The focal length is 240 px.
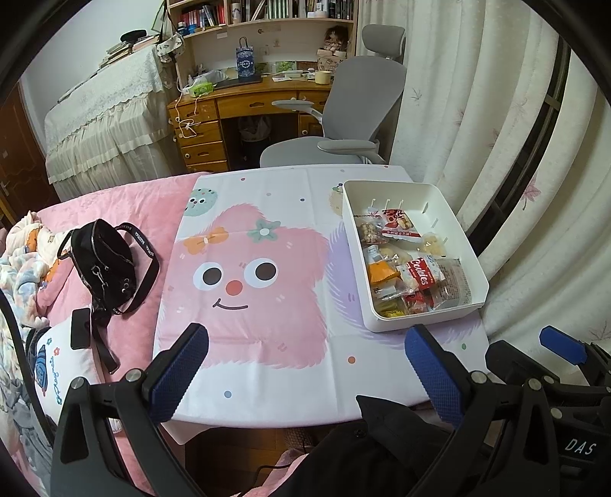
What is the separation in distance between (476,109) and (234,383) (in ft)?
2.27

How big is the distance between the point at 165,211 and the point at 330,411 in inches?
32.53

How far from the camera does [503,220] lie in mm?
497

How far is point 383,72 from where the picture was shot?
2.294ft

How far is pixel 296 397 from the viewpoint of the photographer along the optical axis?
1.079 ft

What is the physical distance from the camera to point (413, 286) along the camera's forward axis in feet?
1.19

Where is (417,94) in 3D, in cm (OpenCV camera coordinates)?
(35.2, -51.3, 53.2)

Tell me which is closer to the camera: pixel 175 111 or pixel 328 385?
pixel 328 385

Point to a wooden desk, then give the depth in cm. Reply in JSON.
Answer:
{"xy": [248, 103], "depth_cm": 114.3}

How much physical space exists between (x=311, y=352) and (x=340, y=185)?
1.447 feet

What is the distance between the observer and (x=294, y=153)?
1.08m

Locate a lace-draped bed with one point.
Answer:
(107, 126)

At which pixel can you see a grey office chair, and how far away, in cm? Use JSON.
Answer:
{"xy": [351, 111], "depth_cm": 88.8}

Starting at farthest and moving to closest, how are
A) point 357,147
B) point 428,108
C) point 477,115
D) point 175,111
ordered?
point 175,111
point 357,147
point 428,108
point 477,115

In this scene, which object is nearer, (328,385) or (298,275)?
(328,385)

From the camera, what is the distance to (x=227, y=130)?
1362 millimetres

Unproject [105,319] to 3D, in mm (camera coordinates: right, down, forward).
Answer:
(-601, 178, 506)

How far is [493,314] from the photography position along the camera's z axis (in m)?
0.35

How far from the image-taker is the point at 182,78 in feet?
3.69

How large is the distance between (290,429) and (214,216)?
0.84 metres
